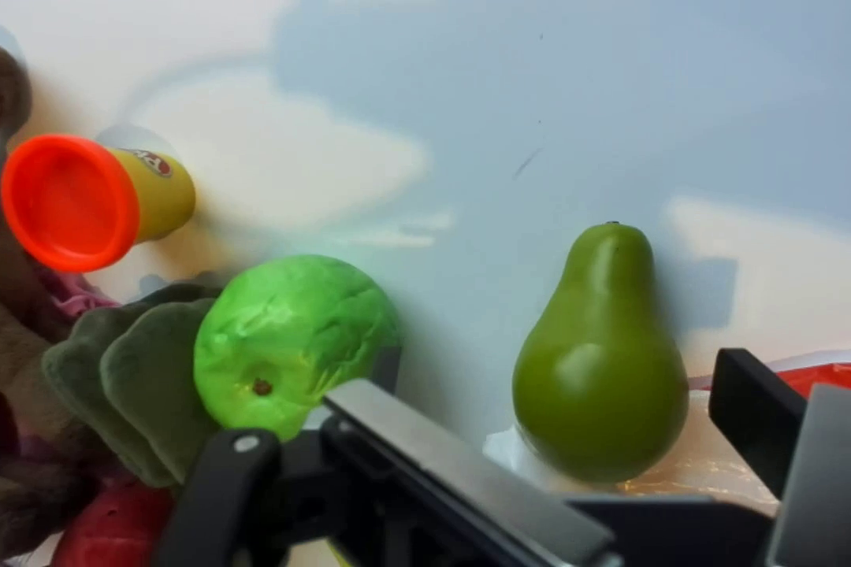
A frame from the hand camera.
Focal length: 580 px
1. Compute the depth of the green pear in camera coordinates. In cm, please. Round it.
19 cm.
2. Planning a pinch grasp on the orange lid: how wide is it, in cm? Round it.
5 cm.
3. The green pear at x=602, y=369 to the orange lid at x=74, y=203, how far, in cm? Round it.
20 cm.
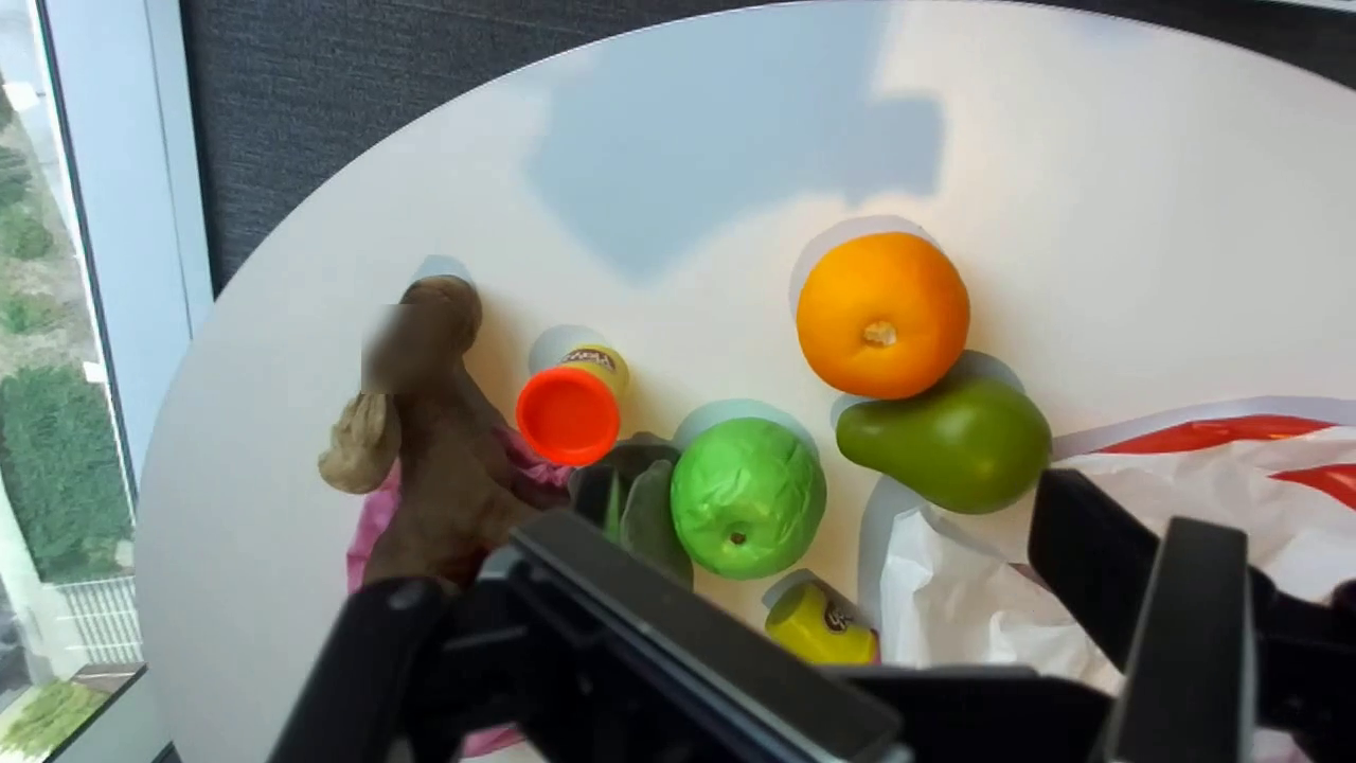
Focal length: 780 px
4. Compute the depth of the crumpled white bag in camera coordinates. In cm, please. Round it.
39 cm.
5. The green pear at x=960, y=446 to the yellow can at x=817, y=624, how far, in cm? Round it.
14 cm.
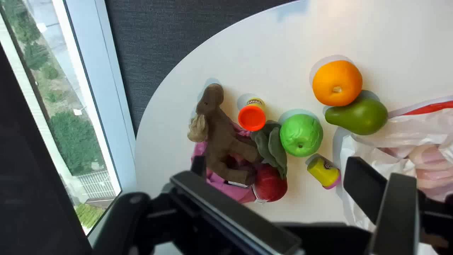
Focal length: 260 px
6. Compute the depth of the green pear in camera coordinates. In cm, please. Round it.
43 cm.
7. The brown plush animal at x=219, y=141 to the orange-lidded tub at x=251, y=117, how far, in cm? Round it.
8 cm.
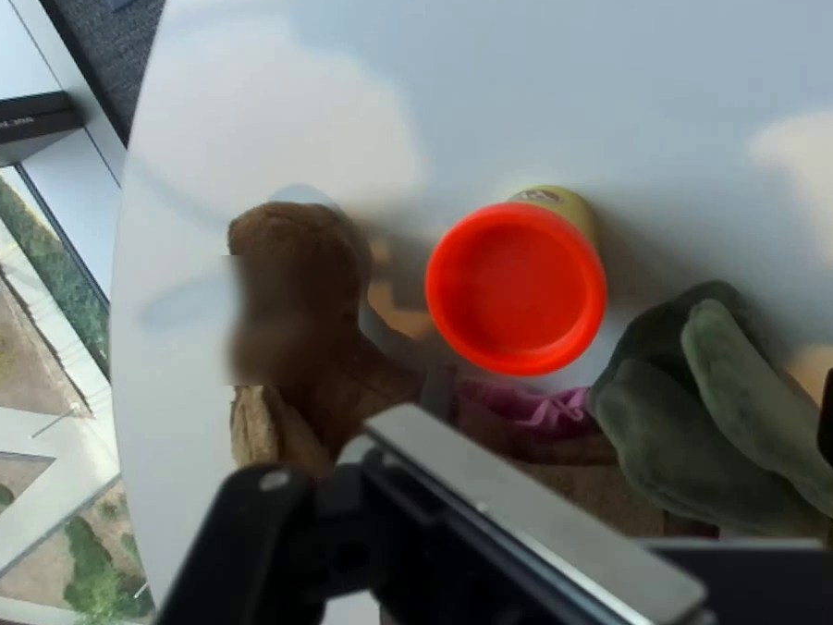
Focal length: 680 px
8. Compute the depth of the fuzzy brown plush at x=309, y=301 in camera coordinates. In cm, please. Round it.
22 cm.
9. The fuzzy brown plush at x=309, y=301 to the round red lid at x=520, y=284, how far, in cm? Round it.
7 cm.
